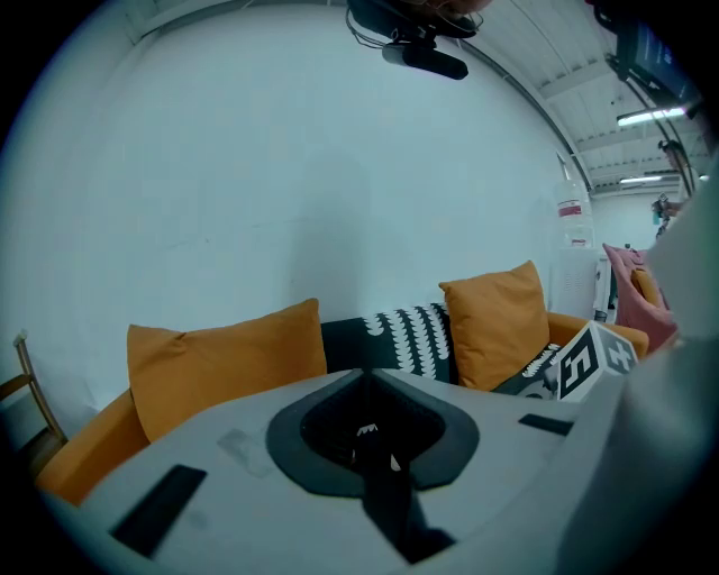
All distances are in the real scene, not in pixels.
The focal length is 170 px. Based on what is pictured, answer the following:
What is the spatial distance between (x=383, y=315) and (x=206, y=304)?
1.637 feet

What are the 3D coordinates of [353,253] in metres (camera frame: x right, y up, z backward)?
(-0.024, 0.095, -0.463)

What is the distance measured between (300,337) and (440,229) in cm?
54.1

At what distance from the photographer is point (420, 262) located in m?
0.525

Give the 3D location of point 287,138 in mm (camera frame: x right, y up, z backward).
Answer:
(-217, 432, -374)

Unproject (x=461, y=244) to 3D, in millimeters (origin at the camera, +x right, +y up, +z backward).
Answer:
(369, 161, -569)

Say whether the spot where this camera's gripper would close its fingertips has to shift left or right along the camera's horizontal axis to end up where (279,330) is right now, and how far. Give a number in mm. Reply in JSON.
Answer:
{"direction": "left", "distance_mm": 150}

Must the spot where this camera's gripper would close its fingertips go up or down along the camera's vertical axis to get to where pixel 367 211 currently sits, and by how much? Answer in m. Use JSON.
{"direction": "up", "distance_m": 0.272}

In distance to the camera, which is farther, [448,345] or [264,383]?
[448,345]

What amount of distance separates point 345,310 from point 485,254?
24.04 inches

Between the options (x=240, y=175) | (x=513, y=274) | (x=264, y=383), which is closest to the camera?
(x=264, y=383)

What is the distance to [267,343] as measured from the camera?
0.256m

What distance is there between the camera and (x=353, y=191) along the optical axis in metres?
0.446

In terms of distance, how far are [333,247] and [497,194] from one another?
0.810 m

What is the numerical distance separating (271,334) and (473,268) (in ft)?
2.264

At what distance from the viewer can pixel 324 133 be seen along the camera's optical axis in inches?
15.76

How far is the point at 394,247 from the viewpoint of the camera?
0.496 m

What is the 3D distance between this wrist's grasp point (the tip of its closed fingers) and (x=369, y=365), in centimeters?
32.9

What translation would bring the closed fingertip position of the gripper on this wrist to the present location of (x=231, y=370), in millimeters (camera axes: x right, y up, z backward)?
(-227, -87, -119)

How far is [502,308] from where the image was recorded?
403 millimetres

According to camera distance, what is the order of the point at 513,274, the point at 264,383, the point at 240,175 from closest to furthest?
the point at 264,383 < the point at 240,175 < the point at 513,274

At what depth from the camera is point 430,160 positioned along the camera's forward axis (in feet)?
1.668

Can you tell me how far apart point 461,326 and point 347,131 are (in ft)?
2.185

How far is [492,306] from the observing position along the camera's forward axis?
0.403 meters

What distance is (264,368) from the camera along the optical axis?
0.244 meters

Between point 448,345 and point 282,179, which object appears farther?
point 448,345

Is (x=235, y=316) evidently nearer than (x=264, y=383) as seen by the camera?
No
